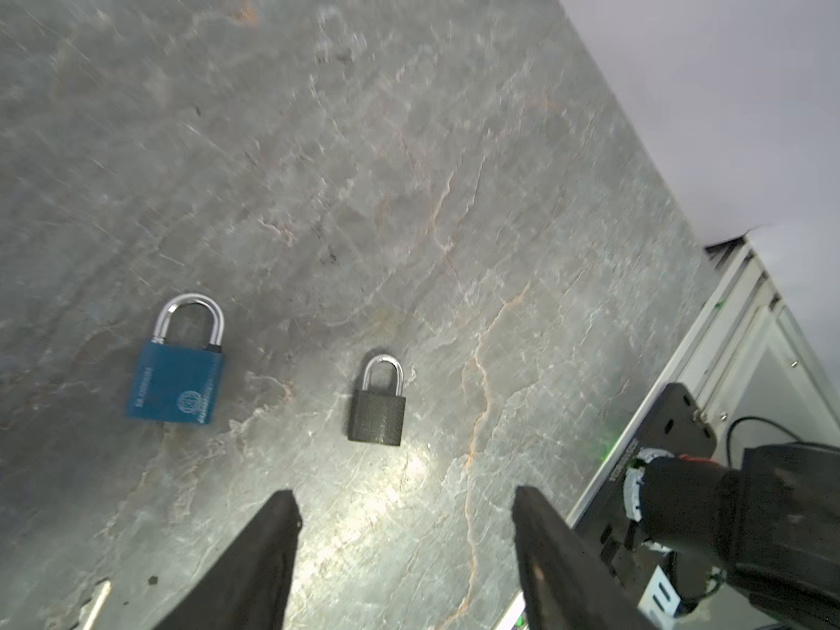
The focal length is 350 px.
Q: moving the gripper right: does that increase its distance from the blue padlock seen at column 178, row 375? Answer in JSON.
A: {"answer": true}
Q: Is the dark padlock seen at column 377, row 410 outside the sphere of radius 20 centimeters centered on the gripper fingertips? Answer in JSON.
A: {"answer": false}
